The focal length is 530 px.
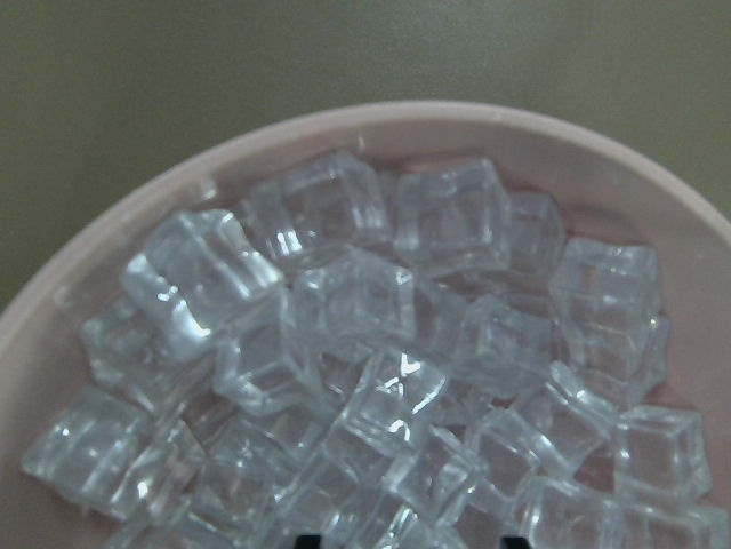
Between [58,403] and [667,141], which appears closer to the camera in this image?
[58,403]

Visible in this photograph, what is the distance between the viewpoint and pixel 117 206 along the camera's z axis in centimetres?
18.2

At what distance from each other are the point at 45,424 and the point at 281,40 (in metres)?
0.142

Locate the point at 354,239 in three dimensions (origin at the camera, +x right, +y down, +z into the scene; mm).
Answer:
(-3, -9, 136)

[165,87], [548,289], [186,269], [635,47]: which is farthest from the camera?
[635,47]

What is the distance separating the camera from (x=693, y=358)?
0.167 m

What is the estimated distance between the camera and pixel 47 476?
13.0cm

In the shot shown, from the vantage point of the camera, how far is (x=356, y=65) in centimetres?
19.3

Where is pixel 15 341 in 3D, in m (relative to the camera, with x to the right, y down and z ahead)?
(-0.087, 0.017, 0.130)

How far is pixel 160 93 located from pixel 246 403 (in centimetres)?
11.3

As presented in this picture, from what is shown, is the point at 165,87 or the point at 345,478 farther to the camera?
the point at 165,87

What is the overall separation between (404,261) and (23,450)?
0.353 ft

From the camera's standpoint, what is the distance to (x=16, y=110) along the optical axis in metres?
0.176

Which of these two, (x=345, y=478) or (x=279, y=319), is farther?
(x=345, y=478)

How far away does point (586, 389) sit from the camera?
0.163 meters

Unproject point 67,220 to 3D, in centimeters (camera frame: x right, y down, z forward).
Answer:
(-10.3, -1.8, 18.2)

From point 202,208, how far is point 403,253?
54mm

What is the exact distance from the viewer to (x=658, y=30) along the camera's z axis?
0.694 ft

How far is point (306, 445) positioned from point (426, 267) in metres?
0.062

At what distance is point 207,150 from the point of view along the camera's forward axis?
187 millimetres

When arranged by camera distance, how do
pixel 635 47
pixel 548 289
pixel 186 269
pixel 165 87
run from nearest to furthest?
pixel 186 269
pixel 548 289
pixel 165 87
pixel 635 47

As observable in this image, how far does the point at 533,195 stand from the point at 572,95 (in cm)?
8.1

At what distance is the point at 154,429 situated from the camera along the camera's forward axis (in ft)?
0.456
